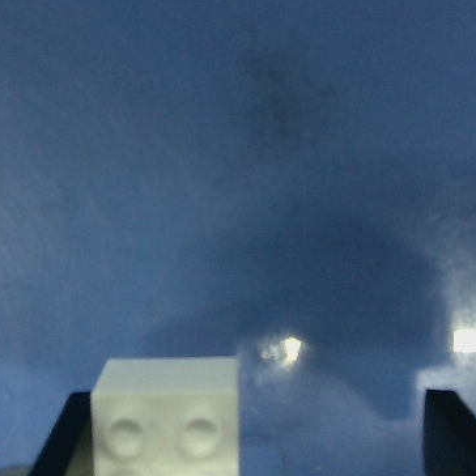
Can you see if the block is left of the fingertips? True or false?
true
